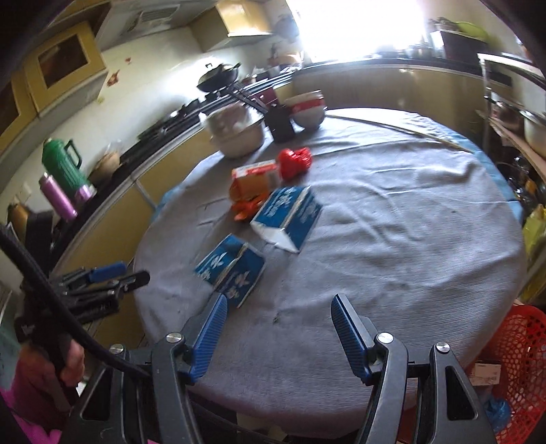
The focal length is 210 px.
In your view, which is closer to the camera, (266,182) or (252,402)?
(252,402)

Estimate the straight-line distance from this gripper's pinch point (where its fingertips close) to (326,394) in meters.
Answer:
0.11

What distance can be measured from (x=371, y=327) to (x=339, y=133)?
534mm

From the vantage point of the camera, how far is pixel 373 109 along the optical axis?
1.864 ft

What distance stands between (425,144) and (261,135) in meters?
0.45

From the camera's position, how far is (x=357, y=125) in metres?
0.50

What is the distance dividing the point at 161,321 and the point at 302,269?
0.724 ft

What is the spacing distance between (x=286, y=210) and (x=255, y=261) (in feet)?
0.25

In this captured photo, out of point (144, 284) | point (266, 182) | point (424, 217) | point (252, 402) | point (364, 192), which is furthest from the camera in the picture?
point (266, 182)

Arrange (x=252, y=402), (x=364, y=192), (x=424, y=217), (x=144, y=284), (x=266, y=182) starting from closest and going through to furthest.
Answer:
(x=252, y=402) → (x=144, y=284) → (x=424, y=217) → (x=364, y=192) → (x=266, y=182)

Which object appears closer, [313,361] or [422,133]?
[313,361]

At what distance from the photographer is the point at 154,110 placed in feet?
3.23

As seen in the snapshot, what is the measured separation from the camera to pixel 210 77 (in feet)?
3.09

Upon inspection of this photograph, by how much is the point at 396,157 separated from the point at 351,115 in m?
0.34

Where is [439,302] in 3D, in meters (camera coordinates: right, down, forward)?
(0.162, 0.061, 0.156)

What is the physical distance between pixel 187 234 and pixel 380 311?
363mm

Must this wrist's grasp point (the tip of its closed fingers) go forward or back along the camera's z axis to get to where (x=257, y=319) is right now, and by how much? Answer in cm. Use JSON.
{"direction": "forward", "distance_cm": 9.4}

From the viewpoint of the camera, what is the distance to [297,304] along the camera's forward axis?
22.0 centimetres

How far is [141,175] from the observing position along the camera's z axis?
23.16 inches

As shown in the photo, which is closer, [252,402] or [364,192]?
[252,402]

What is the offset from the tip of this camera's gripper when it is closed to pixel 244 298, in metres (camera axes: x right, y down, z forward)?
(-0.039, 0.033, 0.117)

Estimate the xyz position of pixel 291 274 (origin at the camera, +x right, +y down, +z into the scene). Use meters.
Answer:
(0.019, 0.040, 0.250)

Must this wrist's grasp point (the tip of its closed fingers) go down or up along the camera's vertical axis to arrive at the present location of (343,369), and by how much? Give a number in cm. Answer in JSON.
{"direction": "down", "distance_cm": 7.9}

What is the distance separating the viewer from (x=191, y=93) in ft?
3.83

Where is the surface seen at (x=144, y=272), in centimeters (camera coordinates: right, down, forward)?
(-14.9, 3.5, 20.2)

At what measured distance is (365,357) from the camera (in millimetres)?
67

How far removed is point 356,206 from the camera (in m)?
0.29
